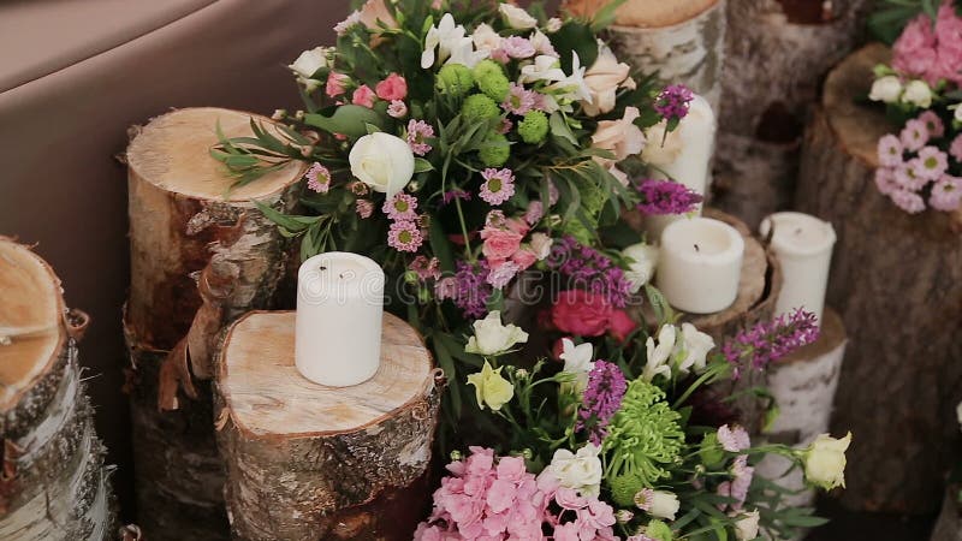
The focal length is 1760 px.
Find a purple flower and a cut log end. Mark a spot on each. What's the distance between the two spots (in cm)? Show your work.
Purple flower: pixel (771, 340), depth: about 148.3 cm
Cut log end: pixel (195, 166), depth: about 145.0 cm
Gap in the image plane: about 50.0 cm
Depth gap = 148.3 - 145.0 = 3.3 cm
Total distance = sqrt(gap in the image plane^2 + depth gap^2) = sqrt(50.0^2 + 3.3^2) = 50.1 cm
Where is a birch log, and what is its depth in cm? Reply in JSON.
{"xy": [803, 402], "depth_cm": 180.2}
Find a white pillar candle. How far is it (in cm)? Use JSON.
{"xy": [683, 156], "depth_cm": 162.6}
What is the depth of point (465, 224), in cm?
143.8
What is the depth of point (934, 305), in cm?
181.8
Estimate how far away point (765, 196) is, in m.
2.038
